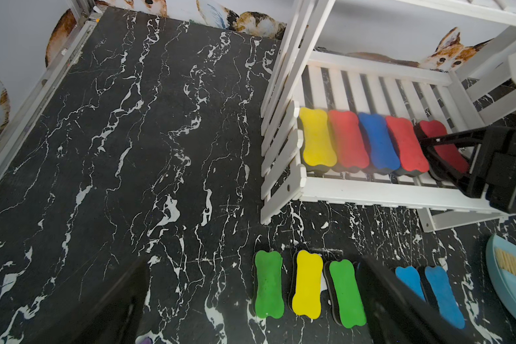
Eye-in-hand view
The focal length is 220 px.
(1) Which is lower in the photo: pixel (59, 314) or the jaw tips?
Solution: Pixel (59, 314) is lower in the photo.
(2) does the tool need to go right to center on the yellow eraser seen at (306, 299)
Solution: yes
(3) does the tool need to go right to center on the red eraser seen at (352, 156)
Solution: yes
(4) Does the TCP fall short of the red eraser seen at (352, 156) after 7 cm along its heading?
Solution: yes
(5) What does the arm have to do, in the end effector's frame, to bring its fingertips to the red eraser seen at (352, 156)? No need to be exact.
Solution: You'd move 11 cm to the right, 3 cm down and 15 cm forward.
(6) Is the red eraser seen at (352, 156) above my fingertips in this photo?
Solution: Yes.
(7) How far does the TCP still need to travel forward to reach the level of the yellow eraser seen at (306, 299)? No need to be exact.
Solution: Around 11 cm to go.
